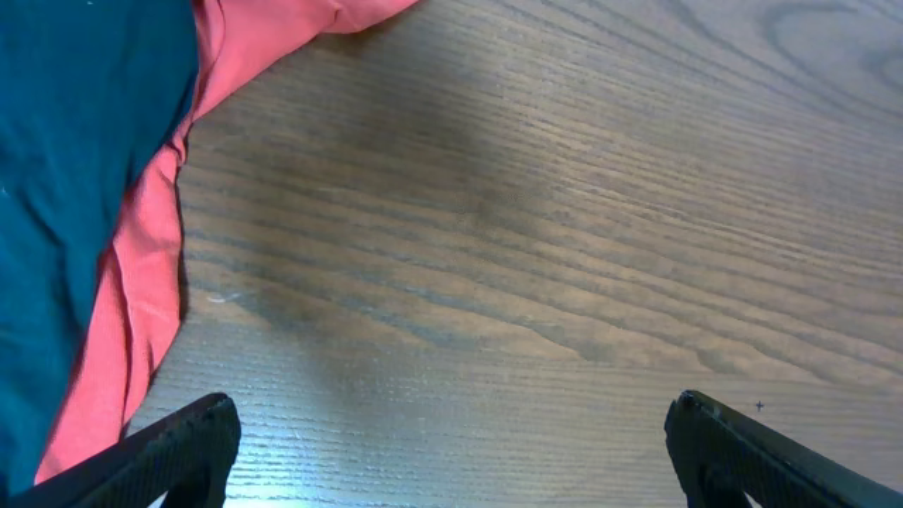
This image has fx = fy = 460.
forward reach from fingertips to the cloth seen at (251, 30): 6.5 inches
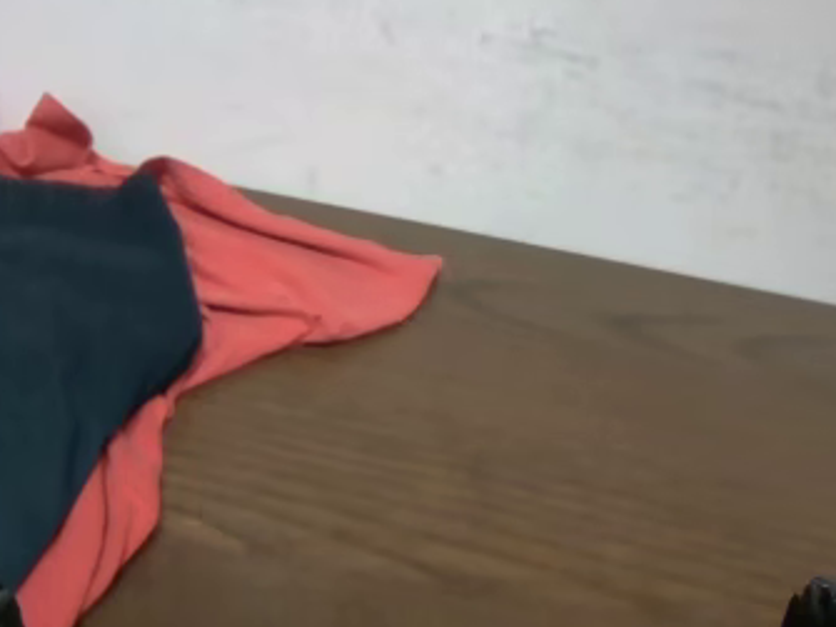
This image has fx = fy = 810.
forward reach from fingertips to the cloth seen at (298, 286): 14.7 inches
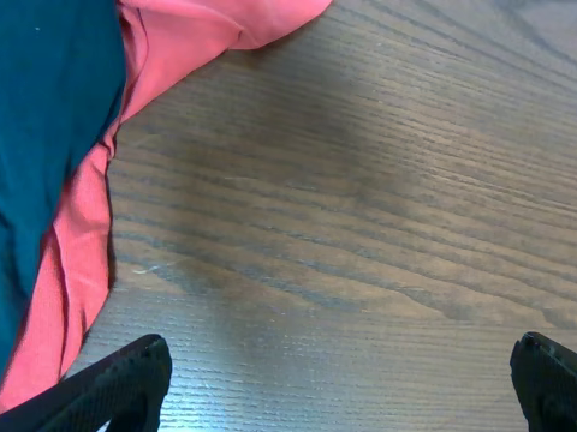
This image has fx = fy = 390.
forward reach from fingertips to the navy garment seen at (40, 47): 4.9 inches
